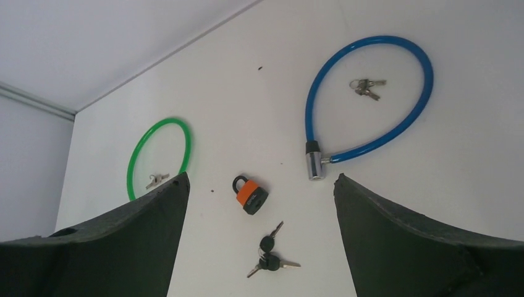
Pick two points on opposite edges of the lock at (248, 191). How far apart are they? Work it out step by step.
Physical size ≈ 4.2 cm
Edges: (240, 203), (255, 182)
Size in the image = sqrt((255 - 240)^2 + (203 - 182)^2) = 26 px
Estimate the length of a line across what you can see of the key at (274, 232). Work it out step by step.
Physical size ≈ 5.5 cm
Edges: (263, 250), (282, 220)
Size in the image = sqrt((282 - 263)^2 + (250 - 220)^2) = 36 px
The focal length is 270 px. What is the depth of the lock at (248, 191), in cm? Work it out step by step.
Depth = focal length * physical size / size in the image = 270 * 4.2 / 26 = 43.6 cm
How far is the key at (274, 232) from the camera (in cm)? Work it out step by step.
Depth = focal length * physical size / size in the image = 270 * 5.5 / 36 = 41.2 cm
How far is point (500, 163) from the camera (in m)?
0.31
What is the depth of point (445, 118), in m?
0.35
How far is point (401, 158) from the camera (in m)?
0.36
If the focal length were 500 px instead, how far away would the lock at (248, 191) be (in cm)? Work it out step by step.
Depth = focal length * physical size / size in the image = 500 * 4.2 / 26 = 80.8 cm
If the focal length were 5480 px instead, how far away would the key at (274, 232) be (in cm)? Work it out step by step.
Depth = focal length * physical size / size in the image = 5480 * 5.5 / 36 = 837.2 cm
